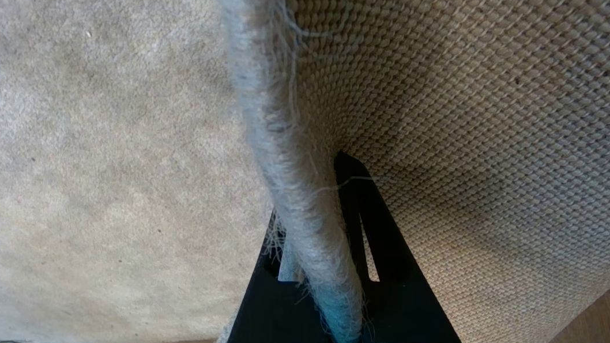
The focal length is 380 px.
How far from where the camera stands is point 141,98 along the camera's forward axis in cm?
27.0

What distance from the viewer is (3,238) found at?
0.47m

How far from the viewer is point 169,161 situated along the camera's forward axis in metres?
0.31

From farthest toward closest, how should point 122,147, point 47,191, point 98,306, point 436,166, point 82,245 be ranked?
1. point 98,306
2. point 82,245
3. point 47,191
4. point 122,147
5. point 436,166

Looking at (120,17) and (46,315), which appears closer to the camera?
(120,17)

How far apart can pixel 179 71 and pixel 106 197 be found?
0.605 ft

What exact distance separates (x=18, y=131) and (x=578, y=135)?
1.301 ft

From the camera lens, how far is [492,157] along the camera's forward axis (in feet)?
0.63

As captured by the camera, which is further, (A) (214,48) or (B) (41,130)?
(B) (41,130)

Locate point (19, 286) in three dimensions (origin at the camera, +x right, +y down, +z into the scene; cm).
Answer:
(-45.6, 18.4, 57.8)

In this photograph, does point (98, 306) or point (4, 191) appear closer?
point (4, 191)

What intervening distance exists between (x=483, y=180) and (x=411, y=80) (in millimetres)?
70

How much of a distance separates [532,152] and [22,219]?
50.5cm

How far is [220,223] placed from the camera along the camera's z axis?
35.8cm

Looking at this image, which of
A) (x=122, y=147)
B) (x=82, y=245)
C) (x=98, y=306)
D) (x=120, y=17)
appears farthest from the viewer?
(x=98, y=306)

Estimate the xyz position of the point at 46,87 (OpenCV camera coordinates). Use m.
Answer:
(-0.193, -0.063, 0.278)

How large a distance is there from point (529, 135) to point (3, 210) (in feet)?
1.68

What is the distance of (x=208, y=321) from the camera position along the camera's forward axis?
1.751 ft

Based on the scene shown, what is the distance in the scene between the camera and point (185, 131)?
0.929 ft

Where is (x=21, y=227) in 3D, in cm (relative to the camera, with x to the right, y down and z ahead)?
(-34.2, 6.8, 44.0)

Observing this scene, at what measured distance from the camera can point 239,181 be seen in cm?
31.2

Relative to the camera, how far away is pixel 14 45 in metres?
0.26

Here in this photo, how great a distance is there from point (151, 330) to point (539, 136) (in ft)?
2.03
